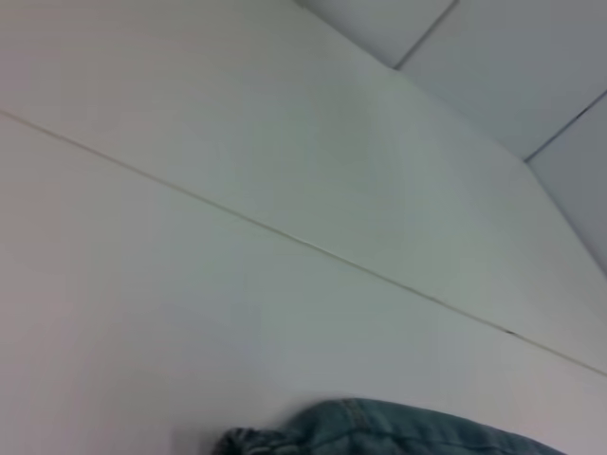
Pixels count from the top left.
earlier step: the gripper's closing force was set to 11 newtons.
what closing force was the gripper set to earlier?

it was set to 11 newtons.

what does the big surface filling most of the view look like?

it's a plain, pale surface with a thin line running across it.

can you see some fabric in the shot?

yes, there's some fabric at the bottom edge.

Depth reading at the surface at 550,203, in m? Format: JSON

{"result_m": 1.087}

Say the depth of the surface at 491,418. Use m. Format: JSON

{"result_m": 0.423}

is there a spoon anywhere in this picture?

no, there's no spoon in view.

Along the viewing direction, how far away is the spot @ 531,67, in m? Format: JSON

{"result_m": 1.004}

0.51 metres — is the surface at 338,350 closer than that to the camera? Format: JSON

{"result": true}

